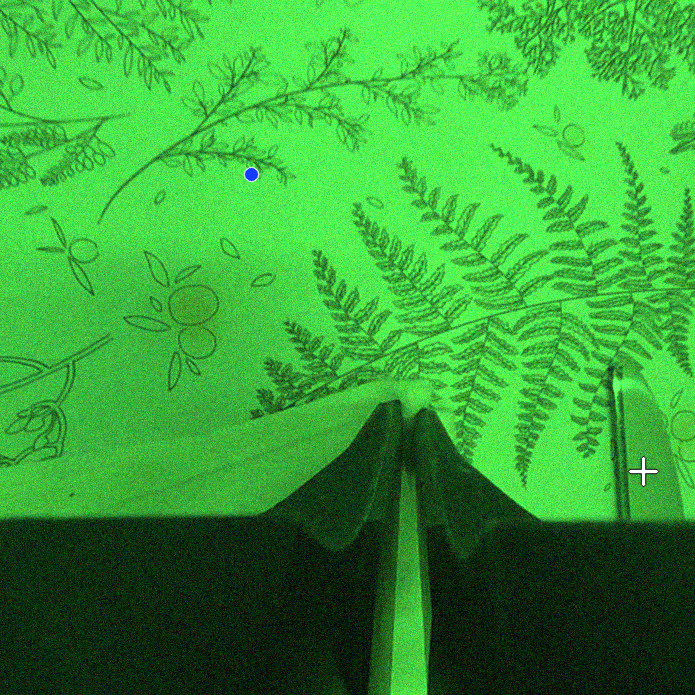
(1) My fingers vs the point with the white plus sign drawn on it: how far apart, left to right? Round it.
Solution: right by 3 inches
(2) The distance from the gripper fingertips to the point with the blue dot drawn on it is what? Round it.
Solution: roughly 3 inches
